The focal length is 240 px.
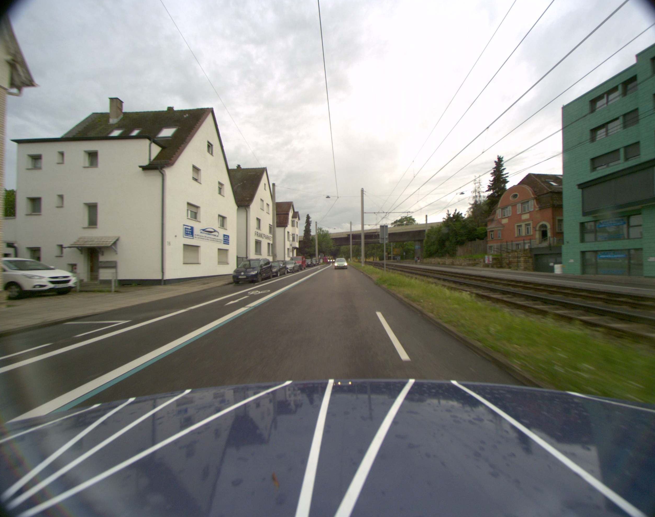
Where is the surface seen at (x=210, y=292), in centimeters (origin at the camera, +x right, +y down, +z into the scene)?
(-640, 189, 1316)

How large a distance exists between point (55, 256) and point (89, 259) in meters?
1.86

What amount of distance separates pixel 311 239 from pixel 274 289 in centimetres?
6440

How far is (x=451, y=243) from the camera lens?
44.0 m

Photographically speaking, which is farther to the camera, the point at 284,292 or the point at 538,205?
the point at 538,205

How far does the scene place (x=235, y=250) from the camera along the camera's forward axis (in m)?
23.7

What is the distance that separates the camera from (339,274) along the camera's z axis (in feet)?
77.5

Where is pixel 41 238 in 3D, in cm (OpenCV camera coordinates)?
(-1802, -125, 1540)

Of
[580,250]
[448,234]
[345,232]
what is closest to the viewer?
[580,250]

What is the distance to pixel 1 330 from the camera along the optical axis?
629cm

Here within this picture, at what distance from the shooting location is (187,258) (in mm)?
16896

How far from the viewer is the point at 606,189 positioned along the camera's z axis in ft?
67.9

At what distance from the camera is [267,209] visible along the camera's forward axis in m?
33.7

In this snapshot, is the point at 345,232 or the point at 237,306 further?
the point at 345,232

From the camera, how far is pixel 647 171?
17874 millimetres

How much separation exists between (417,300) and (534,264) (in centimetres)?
3153

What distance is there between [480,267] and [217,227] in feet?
115

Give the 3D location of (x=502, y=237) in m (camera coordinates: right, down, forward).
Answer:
(28.34, -3.32, 37.98)

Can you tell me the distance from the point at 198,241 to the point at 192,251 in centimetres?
89

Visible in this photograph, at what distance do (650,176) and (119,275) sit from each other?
3811cm

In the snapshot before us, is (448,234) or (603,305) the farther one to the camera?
(448,234)

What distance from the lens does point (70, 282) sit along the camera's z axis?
1073 centimetres

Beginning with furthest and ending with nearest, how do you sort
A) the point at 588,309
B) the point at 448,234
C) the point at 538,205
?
the point at 448,234, the point at 538,205, the point at 588,309
